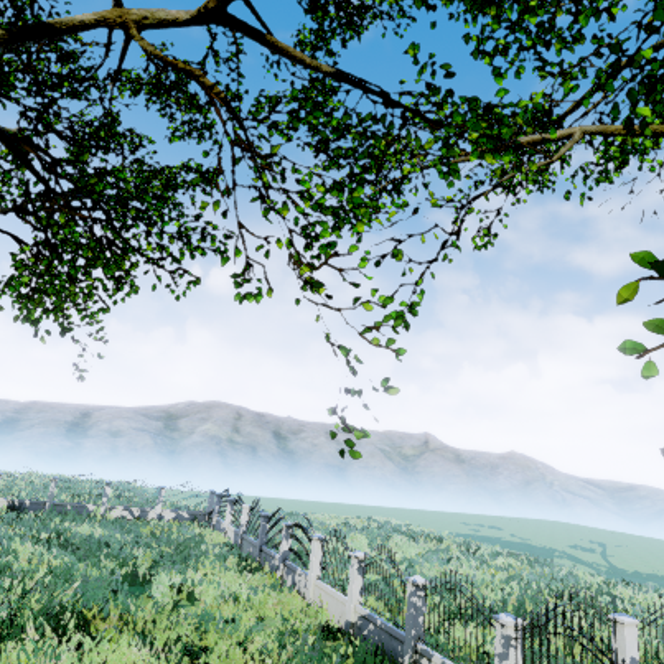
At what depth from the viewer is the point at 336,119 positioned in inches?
396

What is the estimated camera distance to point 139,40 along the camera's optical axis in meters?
8.39

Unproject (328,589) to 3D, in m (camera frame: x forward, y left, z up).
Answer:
(17.86, 0.08, -8.17)

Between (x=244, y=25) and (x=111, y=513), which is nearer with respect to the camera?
(x=244, y=25)

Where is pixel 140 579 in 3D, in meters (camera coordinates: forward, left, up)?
(20.13, 6.89, -8.80)

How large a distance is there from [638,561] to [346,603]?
4041 centimetres

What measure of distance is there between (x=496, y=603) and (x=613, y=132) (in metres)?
17.8

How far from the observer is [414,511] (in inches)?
2982

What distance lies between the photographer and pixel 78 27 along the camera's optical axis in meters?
8.47

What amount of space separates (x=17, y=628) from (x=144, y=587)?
6.91 metres

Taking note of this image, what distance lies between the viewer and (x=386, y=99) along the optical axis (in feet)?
28.5

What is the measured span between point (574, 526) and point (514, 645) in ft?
267

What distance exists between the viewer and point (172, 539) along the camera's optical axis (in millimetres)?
27541

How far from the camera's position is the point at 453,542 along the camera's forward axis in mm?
38792

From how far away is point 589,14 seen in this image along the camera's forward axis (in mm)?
6816

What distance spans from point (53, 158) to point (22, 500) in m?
26.9

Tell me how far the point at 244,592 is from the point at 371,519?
108ft

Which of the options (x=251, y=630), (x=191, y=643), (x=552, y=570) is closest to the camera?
(x=191, y=643)

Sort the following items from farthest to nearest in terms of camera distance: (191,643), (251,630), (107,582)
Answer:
(107,582)
(251,630)
(191,643)

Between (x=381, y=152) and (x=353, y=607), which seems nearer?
(x=353, y=607)

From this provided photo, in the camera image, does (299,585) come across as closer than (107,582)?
No

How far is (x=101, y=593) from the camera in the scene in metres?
17.2

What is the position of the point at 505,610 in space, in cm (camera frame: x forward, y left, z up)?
(1844, -581, -917)
